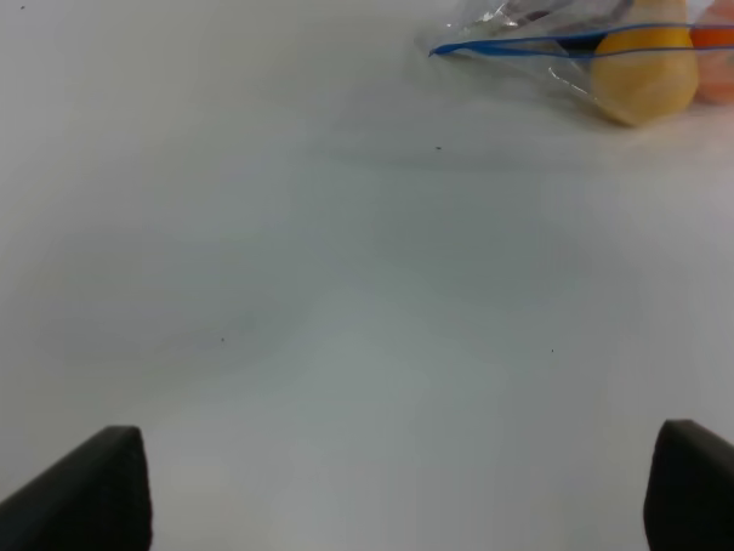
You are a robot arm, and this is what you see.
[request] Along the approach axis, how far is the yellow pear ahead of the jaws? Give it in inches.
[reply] 14.2 inches.
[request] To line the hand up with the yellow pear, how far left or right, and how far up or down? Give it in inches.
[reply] Right 6.1 inches, up 0.6 inches.
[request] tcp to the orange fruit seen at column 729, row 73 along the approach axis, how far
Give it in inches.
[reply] 14.3 inches.
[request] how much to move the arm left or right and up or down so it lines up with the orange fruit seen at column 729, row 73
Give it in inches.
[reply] Right 8.3 inches, up 0.9 inches.
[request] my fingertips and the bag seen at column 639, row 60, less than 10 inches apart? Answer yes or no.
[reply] No.
